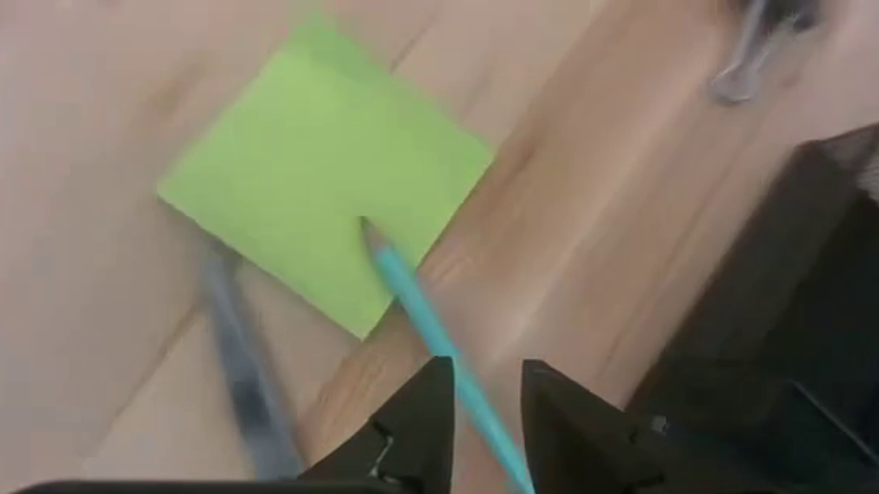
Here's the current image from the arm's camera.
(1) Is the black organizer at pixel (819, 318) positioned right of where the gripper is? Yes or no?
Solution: Yes.
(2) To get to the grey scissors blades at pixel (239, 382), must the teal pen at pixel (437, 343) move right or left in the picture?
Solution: left
